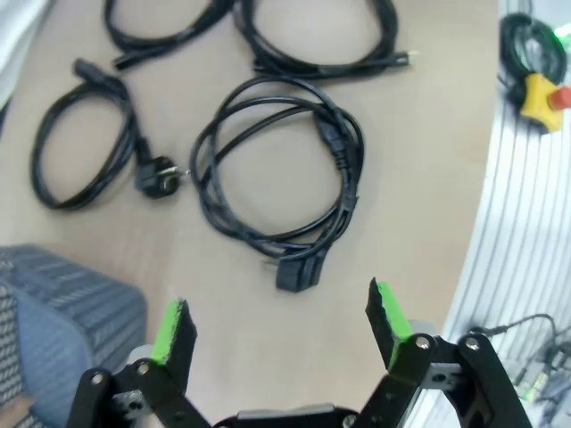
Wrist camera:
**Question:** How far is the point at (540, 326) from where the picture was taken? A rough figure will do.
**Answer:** 17in

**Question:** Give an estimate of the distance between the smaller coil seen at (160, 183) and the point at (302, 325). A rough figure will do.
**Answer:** 7in

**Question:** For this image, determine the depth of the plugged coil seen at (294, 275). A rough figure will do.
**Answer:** 11in

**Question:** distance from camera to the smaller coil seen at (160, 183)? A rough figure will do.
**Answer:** 11in

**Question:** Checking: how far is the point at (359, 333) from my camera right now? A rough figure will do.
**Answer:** 12in

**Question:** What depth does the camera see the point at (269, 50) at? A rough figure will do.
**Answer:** 11in

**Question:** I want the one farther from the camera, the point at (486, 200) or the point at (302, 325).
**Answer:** the point at (486, 200)

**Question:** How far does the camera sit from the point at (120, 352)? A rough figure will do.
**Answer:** 10in

